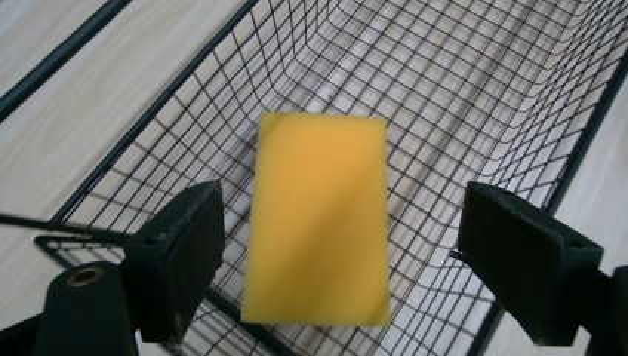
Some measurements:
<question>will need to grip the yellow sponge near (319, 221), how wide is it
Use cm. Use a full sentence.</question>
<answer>The real width of the yellow sponge near (319, 221) is roughly 7 cm.</answer>
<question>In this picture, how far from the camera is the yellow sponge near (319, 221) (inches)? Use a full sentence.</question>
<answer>The camera sees the yellow sponge near (319, 221) at a depth of 6 in.</answer>
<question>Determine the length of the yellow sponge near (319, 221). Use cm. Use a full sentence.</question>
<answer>Judging from the image, the yellow sponge near (319, 221) is about 10 cm long.</answer>
